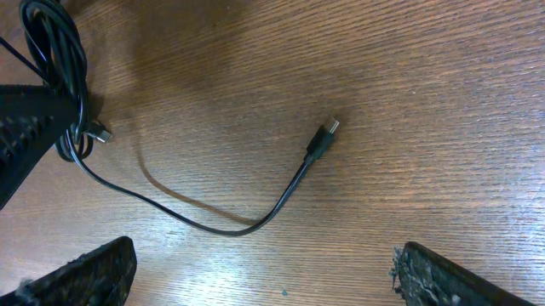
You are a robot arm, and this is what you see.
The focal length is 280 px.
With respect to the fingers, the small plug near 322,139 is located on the right.
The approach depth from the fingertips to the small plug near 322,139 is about 68 millimeters.
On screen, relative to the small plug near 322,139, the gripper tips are lower.
